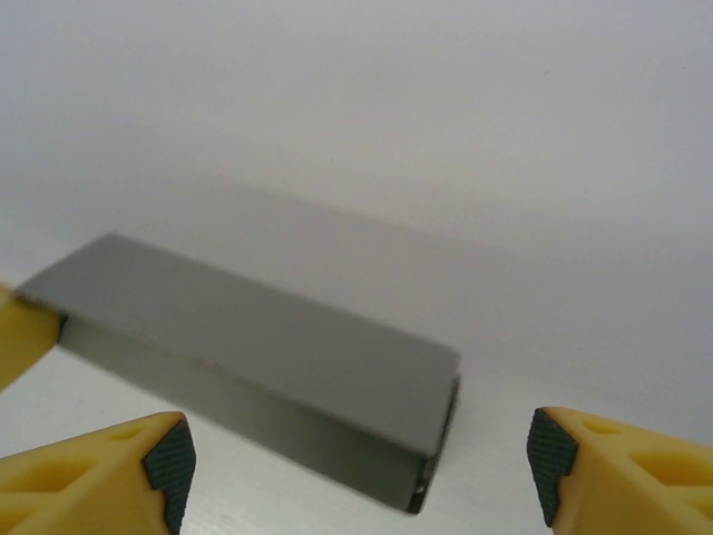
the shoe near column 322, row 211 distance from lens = Shoe not visible.
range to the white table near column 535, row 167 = 25.0 centimeters.
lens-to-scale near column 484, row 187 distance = Not in view.
